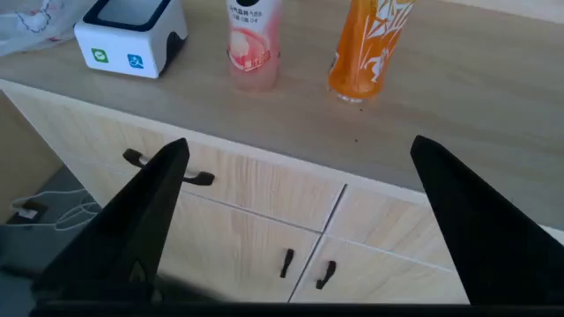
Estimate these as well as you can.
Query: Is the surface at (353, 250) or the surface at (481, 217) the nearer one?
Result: surface at (481, 217)
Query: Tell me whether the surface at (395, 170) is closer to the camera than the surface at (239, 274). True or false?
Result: true
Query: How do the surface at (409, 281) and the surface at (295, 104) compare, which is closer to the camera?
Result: surface at (295, 104)
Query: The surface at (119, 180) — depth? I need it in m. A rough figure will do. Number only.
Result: 0.51
